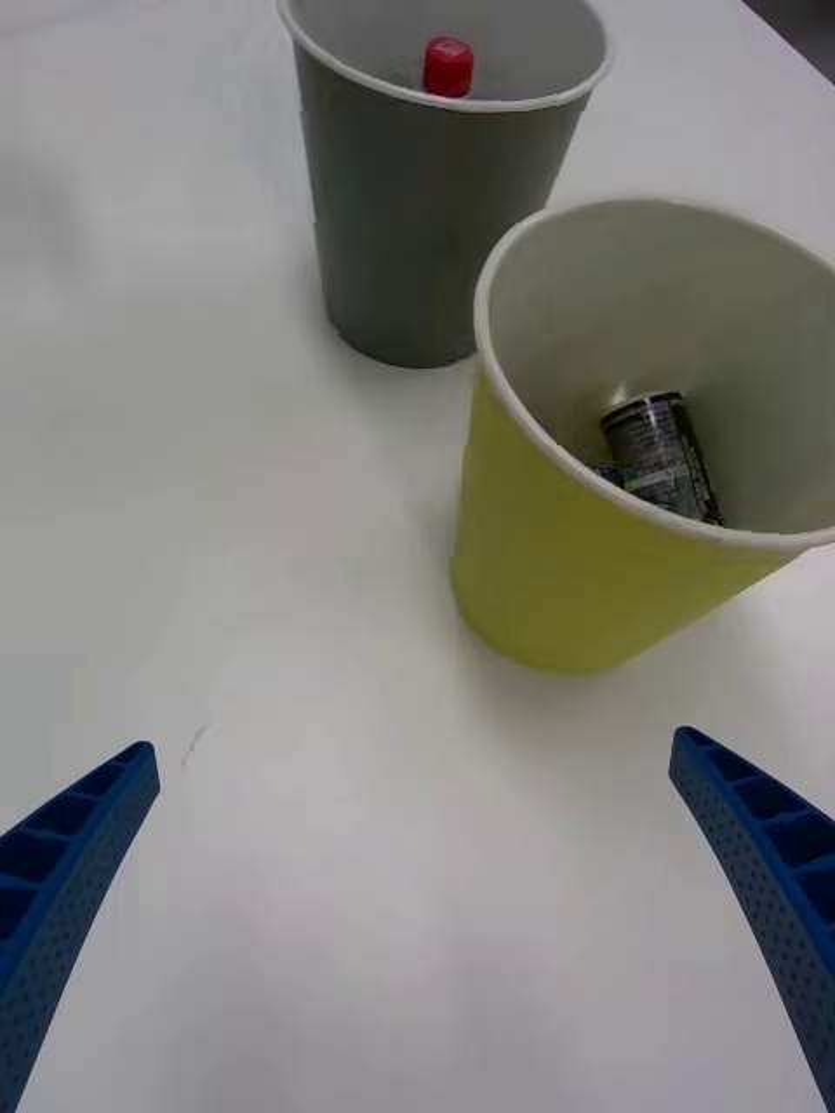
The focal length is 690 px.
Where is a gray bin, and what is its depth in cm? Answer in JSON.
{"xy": [420, 211], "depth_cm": 43.9}
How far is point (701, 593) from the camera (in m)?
0.302
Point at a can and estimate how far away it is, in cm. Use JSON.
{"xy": [661, 456], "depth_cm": 40.2}
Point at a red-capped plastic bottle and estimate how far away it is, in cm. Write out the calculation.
Location: (447, 66)
Opposite edges: (425, 66), (472, 70)
Apparent size = sqrt((472 - 425)**2 + (70 - 66)**2) = 47 px
Real size ~ 3.0 cm
Depth = focal length * real size / apparent size = 690 * 3.0 / 47 = 44.0 cm
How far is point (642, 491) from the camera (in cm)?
40.9
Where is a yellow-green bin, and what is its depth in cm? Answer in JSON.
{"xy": [573, 559], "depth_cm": 30.8}
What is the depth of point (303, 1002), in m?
0.346
